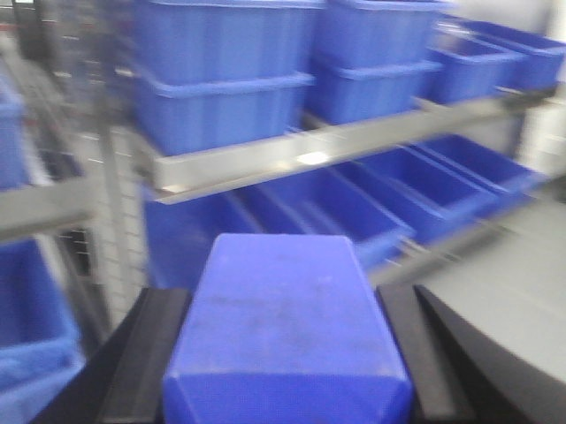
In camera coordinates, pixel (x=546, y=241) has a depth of 8.3 feet.
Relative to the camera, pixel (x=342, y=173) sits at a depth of 6.6 feet.
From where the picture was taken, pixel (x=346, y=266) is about 0.4 feet away.
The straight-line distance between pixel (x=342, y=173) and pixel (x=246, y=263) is 6.3 feet.
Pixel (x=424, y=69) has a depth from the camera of 4.4 feet.
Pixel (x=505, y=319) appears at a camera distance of 6.6 feet.
